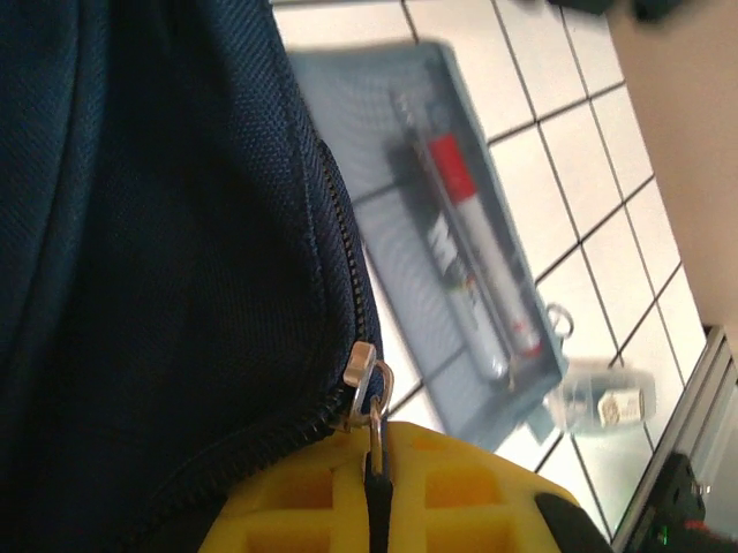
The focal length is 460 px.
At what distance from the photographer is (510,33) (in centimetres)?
33.7

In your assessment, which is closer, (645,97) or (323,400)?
(323,400)

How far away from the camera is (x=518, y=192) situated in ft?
1.04

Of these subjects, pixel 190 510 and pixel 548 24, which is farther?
pixel 548 24

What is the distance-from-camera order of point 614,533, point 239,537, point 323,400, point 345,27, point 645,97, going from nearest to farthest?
point 239,537 < point 323,400 < point 345,27 < point 614,533 < point 645,97

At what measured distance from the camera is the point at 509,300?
278mm

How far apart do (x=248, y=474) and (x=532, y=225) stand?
294 millimetres

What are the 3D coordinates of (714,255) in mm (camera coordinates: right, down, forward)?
(394, -27, 512)

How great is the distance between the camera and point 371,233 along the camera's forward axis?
0.751 feet

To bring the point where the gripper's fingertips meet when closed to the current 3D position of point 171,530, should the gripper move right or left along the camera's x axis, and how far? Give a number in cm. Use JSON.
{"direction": "left", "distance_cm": 2.6}

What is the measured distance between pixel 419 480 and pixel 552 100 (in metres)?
0.37

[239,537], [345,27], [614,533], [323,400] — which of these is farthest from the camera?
[614,533]

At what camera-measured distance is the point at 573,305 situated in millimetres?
341

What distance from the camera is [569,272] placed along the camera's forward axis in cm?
34.3

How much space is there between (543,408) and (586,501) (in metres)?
0.09

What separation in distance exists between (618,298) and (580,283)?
2.51 inches

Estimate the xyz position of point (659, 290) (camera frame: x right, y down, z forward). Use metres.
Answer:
(0.287, 0.011, 0.444)

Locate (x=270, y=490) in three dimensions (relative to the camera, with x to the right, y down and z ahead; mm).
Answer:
(-14, 31, 66)

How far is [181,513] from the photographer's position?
0.06 meters

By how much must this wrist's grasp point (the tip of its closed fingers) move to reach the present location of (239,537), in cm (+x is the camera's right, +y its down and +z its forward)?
(-1.7, -0.3, -3.9)

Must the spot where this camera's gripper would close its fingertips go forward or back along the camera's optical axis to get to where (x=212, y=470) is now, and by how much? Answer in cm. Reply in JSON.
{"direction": "back", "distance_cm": 2.6}

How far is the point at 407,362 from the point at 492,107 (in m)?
0.19

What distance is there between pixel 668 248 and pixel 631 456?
0.752 feet

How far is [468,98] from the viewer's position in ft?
0.95

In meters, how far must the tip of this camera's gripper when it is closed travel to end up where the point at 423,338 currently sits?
0.15

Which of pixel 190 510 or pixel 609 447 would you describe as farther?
pixel 609 447

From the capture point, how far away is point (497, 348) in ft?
0.88
